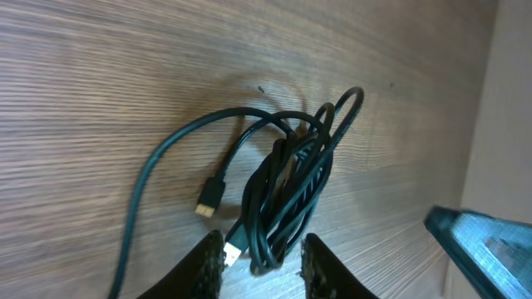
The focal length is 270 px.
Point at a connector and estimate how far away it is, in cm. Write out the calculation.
Location: (209, 199)
Endpoints: (203, 215), (218, 178)
Span in pixels = sqrt((218 - 203)**2 + (215 - 178)**2) = 40 px
Real span ~ 2.9 cm
Distance = focal length * real span / span in pixels = 270 * 2.9 / 40 = 19.6 cm
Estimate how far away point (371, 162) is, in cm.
34.9
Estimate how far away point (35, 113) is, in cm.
13.3
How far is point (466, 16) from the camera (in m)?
0.481
